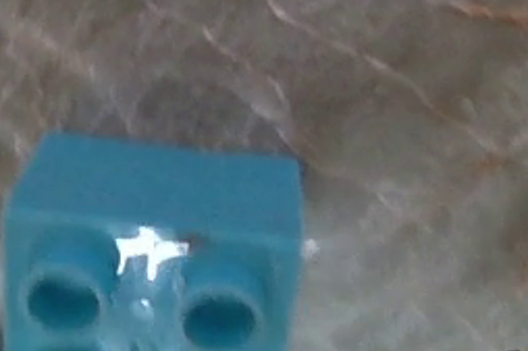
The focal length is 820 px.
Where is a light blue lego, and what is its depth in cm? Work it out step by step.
Location: (148, 254)
Edge pixels: (4, 291), (289, 320)
Span in the image = √((289 − 4)² + (320 − 291)²) = 286 px
Real span ≈ 3.1 cm
Distance from the camera = focal length × real span ÷ span in the image = 820 × 3.1 ÷ 286 = 8.9 cm
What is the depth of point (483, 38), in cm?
9.4
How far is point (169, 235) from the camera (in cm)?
8.4
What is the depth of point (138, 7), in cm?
9.5
